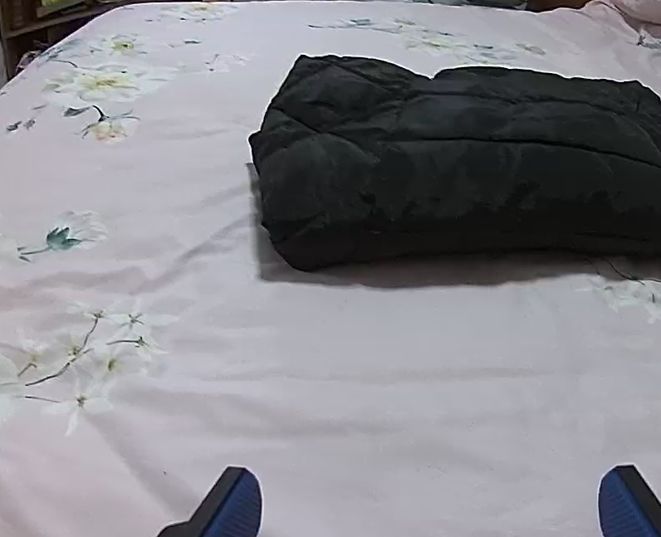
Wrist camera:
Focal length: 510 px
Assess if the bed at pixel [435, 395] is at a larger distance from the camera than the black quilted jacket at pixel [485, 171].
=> no
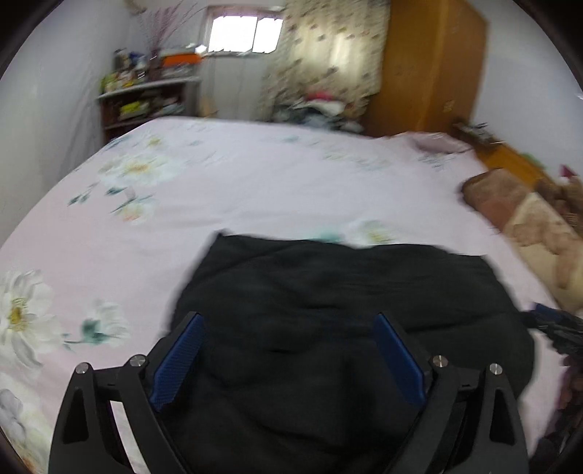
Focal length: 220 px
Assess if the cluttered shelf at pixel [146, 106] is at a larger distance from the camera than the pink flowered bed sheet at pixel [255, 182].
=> yes
